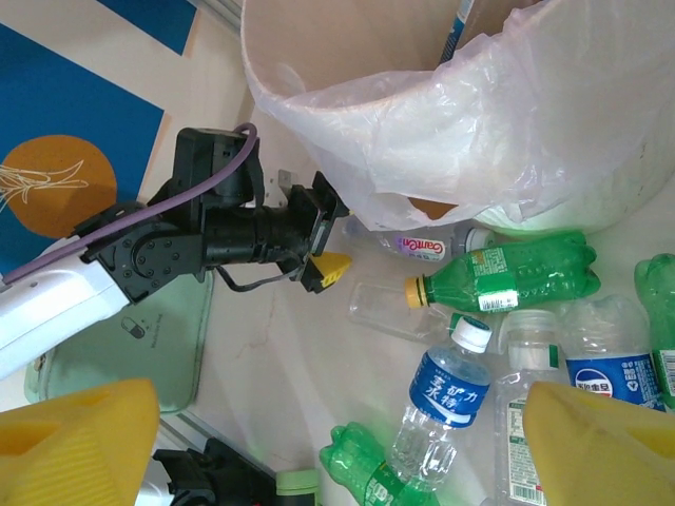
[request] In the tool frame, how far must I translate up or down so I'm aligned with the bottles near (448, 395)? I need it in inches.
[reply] 7.7 inches down
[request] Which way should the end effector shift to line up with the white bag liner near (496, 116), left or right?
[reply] right
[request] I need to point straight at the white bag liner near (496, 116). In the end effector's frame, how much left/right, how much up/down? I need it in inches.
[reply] 2.4 inches to the right, then 1.9 inches up
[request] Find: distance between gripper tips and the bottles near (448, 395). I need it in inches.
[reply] approx. 11.4 inches
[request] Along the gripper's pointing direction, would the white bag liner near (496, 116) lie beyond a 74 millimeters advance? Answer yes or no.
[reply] yes
